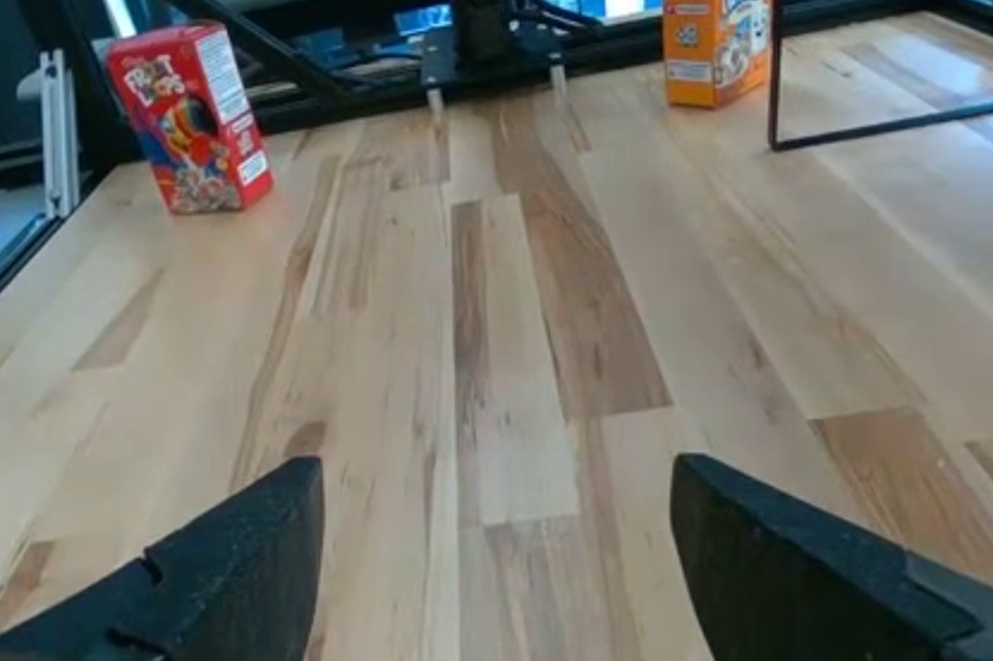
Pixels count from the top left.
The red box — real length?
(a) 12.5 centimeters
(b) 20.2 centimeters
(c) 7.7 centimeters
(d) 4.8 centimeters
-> a
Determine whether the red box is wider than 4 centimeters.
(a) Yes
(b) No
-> a
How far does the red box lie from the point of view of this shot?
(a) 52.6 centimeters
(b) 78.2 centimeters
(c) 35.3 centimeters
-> a
